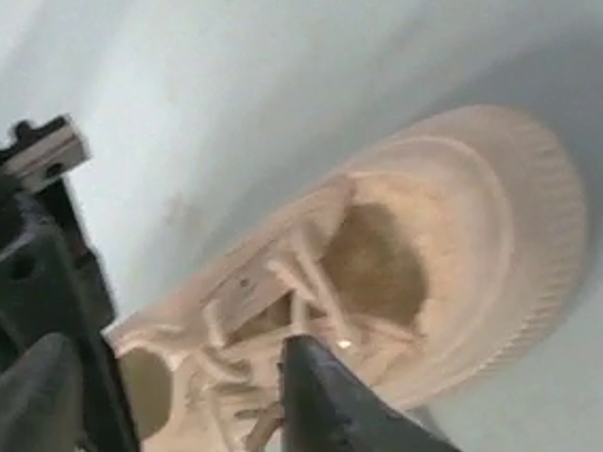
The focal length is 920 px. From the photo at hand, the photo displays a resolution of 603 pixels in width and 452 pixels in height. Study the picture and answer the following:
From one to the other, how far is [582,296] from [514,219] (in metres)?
0.056

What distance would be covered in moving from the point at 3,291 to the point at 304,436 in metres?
0.108

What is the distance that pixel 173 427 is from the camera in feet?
1.274

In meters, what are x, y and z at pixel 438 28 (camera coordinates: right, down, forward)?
(0.054, -0.081, 0.387)

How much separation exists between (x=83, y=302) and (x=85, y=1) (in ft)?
1.141

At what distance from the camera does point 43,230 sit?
7.78 inches

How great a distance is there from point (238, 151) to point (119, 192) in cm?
9.1

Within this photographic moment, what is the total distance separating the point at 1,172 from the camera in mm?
205

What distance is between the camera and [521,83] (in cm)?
36.7

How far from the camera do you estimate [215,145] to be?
464mm

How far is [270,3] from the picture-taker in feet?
1.441

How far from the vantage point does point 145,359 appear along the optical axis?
0.406 meters

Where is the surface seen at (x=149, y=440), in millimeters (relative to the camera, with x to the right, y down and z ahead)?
(-69, 96, 403)

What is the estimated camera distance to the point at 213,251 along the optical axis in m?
0.468

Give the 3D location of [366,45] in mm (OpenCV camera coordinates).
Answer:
(26, -79, 408)

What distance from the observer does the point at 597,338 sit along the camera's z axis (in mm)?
352
